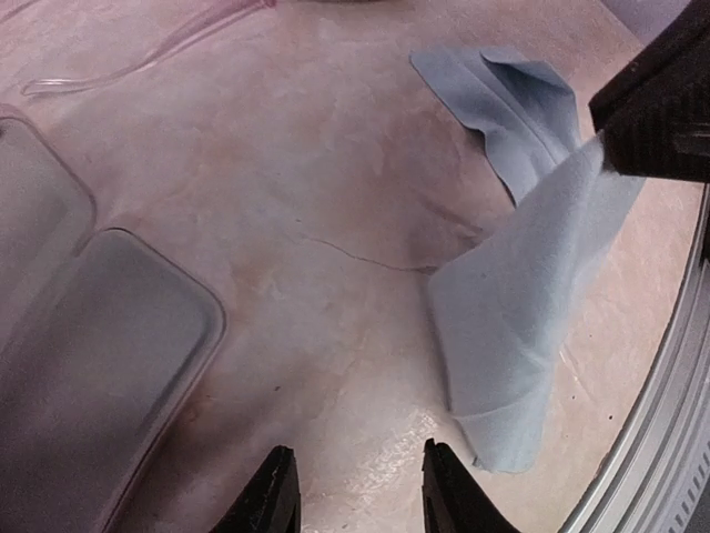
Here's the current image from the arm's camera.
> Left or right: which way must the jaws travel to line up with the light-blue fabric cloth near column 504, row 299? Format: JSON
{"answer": "right"}
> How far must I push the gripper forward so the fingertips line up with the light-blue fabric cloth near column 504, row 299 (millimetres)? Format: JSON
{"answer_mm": 44}
